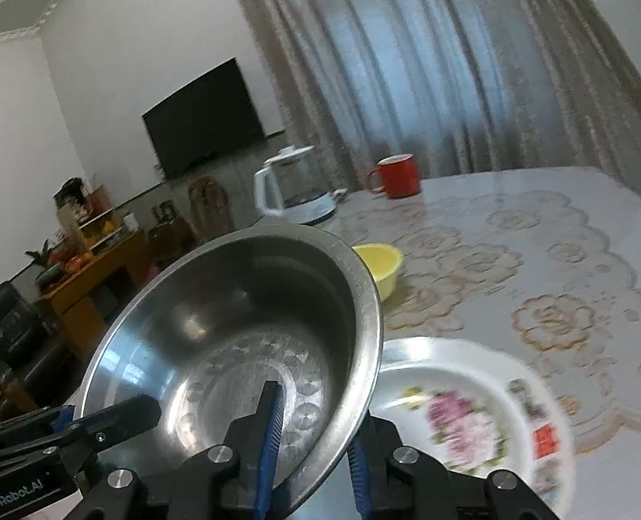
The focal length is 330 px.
Where in the image do you see any table, and how far from the camera (in inches)?

[588, 272], 12 inches

What depth does the camera see point [509, 370] at? Give it in inches. A rough figure will do.

Maybe 7 inches.

From the viewpoint of this shot, is the red mug at [397, 175] under 20 inches away?

No

Is there a white electric kettle in view?

Yes

